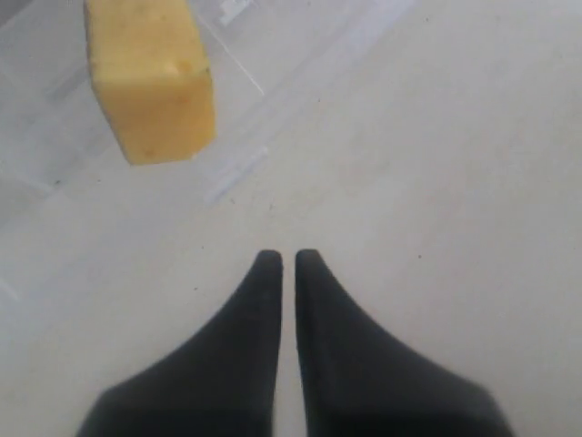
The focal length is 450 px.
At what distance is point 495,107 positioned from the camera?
360 millimetres

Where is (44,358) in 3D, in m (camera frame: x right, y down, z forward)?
(-0.163, 0.106, 0.300)

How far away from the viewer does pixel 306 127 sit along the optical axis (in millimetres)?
345

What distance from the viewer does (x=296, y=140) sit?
1.122ft

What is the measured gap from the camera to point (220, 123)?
1.113 feet

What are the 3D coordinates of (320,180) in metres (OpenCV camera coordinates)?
(0.024, -0.013, 0.338)

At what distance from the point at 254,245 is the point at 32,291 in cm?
15.3

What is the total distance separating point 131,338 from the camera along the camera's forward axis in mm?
307

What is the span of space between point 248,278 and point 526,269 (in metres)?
0.295

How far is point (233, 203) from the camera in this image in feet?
1.080

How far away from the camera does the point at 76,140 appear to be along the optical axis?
0.327 m

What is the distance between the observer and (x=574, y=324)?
0.332 meters

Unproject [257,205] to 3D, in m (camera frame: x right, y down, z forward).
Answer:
(-0.023, 0.005, 0.330)

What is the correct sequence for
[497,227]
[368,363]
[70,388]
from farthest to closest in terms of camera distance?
[497,227]
[70,388]
[368,363]

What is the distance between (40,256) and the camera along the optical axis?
0.312m

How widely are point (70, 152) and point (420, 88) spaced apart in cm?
27.0

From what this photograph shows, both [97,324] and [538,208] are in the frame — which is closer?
[97,324]

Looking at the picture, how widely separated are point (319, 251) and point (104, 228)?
15.5cm

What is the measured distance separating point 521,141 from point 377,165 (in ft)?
0.386

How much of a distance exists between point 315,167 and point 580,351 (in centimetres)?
23.5

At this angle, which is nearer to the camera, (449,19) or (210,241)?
(210,241)

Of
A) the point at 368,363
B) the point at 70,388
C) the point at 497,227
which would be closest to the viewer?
the point at 368,363

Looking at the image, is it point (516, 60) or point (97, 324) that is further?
point (516, 60)
